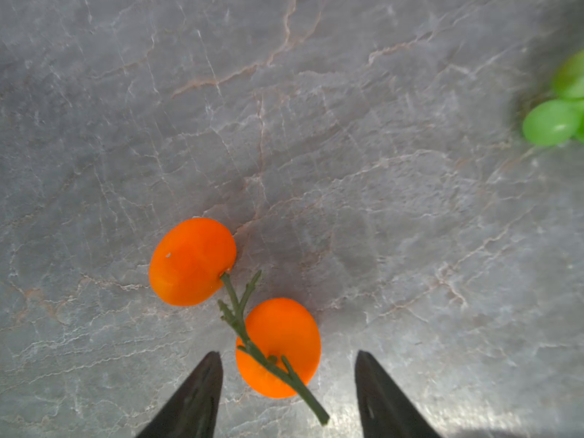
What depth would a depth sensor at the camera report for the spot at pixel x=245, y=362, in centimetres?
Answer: 11.5
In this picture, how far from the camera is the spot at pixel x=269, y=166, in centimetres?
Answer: 14.6
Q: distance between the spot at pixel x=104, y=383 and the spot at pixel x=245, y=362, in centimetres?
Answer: 11.9
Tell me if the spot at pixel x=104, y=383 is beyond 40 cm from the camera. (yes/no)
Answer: No.
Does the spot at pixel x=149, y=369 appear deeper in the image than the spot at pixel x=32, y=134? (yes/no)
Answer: No.
